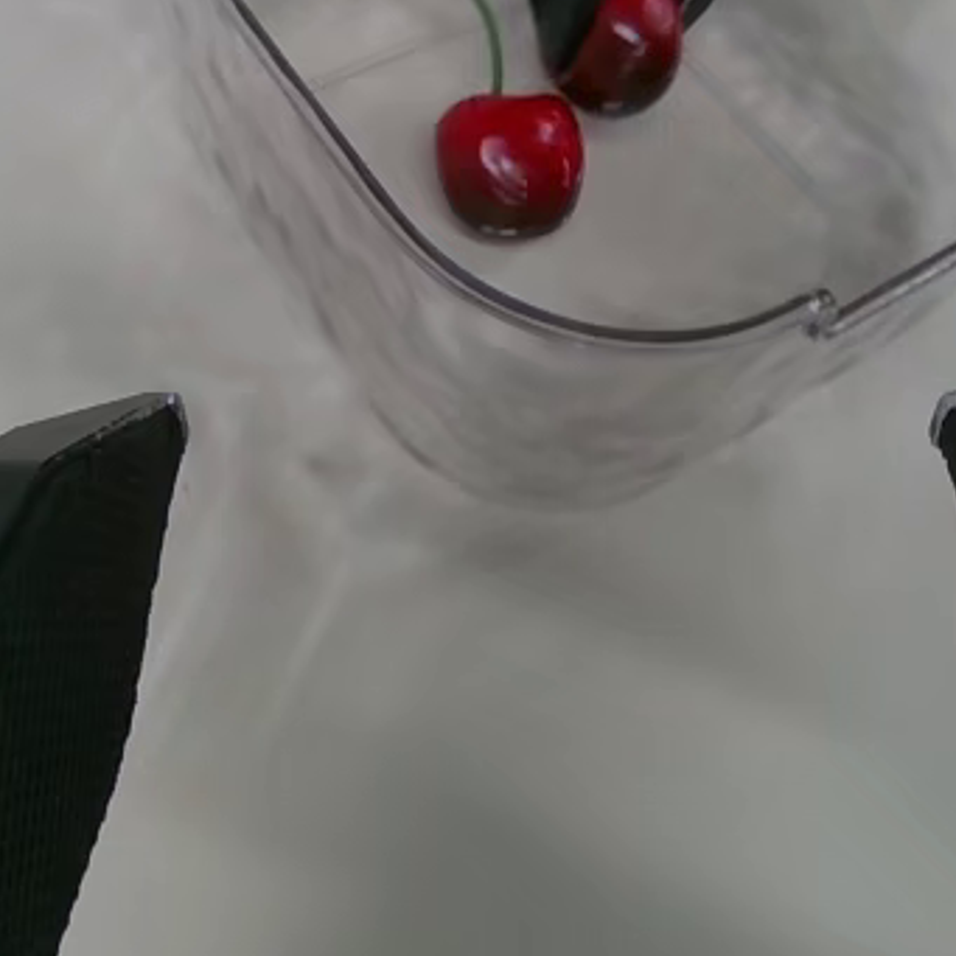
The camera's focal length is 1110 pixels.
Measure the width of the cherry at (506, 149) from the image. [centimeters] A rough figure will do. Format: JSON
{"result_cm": 3}

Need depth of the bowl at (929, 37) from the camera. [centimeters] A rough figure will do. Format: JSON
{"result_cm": 28}

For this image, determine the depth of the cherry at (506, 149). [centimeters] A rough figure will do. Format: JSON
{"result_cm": 22}

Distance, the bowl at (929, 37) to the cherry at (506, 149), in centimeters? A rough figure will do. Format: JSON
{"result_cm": 14}

